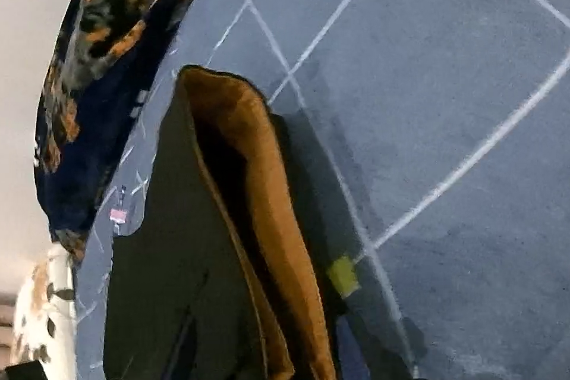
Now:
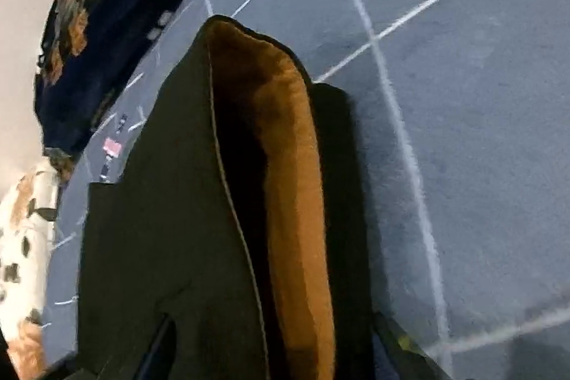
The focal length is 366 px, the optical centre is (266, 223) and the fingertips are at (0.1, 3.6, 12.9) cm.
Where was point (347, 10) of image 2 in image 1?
[270, 57]
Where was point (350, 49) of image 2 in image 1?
[276, 85]
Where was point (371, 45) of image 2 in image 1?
[289, 79]
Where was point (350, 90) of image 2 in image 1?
[281, 114]
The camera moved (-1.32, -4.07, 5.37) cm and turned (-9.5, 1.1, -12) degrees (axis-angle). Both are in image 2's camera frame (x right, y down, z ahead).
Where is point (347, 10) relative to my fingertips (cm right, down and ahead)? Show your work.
In image 1: (270, 57)
Lens distortion: too large to triangulate
Estimated depth ≈ 15.3 cm
Right of the camera ≈ 4.0 cm
Down from the camera ≈ -10.4 cm
From the fingertips = (right, down, depth) - fingertips = (4.0, -10.4, 15.3) - (0.1, 3.6, 12.9) = (3.9, -14.0, 2.4) cm
Would closing now pinch that exact spot? no
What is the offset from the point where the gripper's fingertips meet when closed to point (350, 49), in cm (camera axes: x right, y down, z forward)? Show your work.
In image 1: (276, 85)
Lens distortion: too large to triangulate
Estimated depth ≈ 14.7 cm
Right of the camera ≈ 3.8 cm
Down from the camera ≈ -7.8 cm
From the fingertips = (right, down, depth) - fingertips = (3.8, -7.8, 14.7) - (0.1, 3.6, 12.9) = (3.7, -11.4, 1.8) cm
Would closing now pinch that exact spot? no
